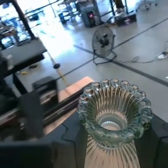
Prompt: Of the surface at (x=105, y=21) and the surface at (x=100, y=33), which sits deeper in the scene?
Response: The surface at (x=105, y=21), it's more distant.

Prompt: Work out how far the surface at (x=55, y=32) is from the camera's viewpoint.
Response: Looks like 5.64 m.

Prompt: Say which is more distant from the camera: the surface at (x=86, y=134) or the surface at (x=55, y=53).
Response: The surface at (x=55, y=53) is the more distant one.

